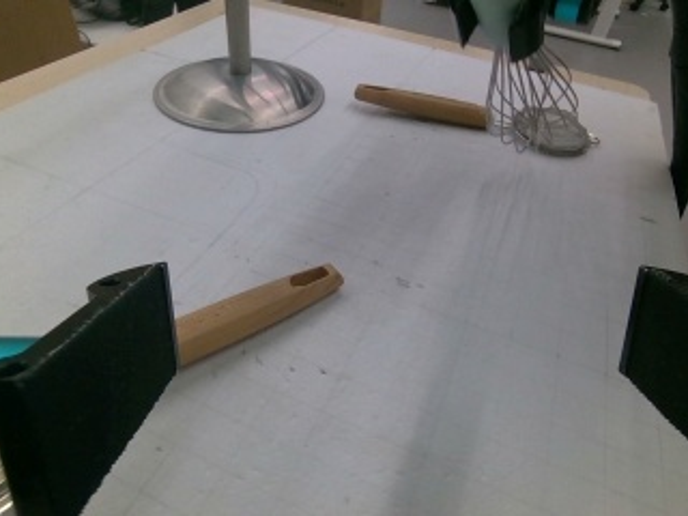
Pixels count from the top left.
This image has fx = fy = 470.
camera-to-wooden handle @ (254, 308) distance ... 0.22m.
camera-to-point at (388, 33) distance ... 0.58m.
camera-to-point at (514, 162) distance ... 0.38m.
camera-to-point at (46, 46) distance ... 1.52m.
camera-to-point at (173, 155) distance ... 0.34m.
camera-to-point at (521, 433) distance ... 0.20m.
